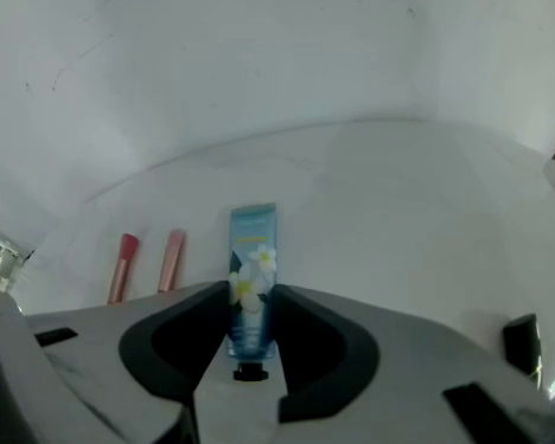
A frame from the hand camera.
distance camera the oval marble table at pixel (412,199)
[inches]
Estimated at 5.2 inches.

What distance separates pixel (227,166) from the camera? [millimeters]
178 millimeters from the camera.

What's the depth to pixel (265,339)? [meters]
I'd estimate 0.103 meters.

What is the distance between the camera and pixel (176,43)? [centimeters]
10.0 centimeters, roughly.

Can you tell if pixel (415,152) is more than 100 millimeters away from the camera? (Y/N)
Y

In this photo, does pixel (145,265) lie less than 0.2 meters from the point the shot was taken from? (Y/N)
Y

